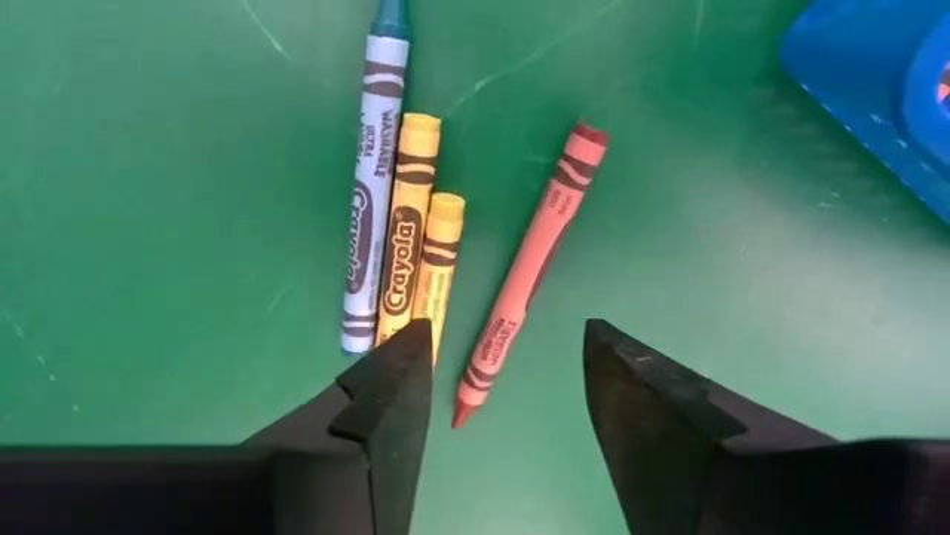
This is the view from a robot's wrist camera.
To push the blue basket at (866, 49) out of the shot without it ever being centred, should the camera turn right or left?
Left
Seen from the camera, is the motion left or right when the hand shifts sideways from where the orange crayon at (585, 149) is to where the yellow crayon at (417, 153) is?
Left
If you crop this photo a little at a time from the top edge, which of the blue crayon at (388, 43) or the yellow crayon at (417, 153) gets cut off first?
The blue crayon
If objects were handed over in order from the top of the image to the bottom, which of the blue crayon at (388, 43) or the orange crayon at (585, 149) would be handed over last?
The orange crayon
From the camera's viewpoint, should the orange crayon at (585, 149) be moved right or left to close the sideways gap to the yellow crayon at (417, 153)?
Left
